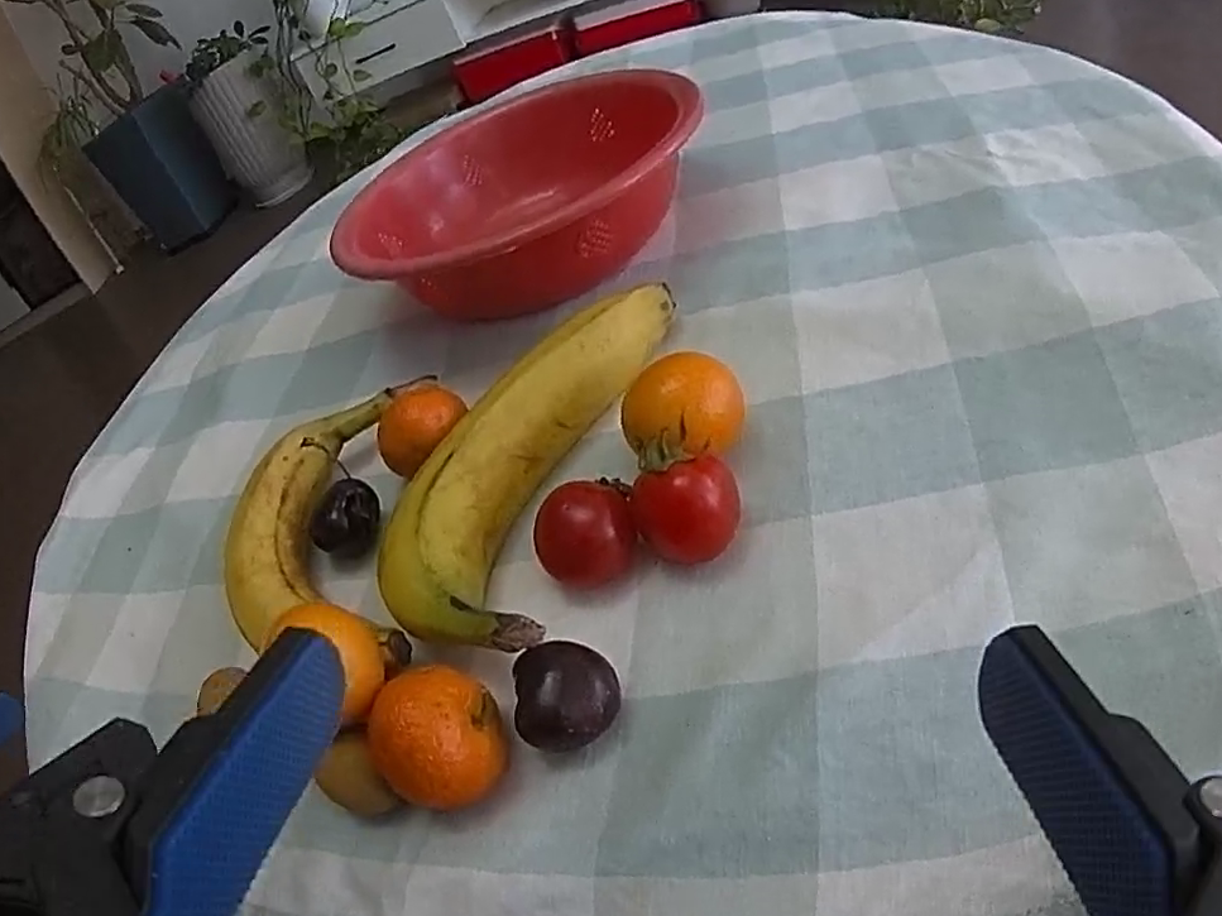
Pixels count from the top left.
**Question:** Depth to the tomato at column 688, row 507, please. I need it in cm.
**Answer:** Close to 20.9 cm.

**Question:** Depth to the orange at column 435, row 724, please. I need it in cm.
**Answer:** Close to 17.4 cm.

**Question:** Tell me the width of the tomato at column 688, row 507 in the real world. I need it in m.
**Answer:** About 0.030 m, judging by the image.

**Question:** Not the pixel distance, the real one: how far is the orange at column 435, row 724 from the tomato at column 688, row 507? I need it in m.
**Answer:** Approximately 0.088 m.

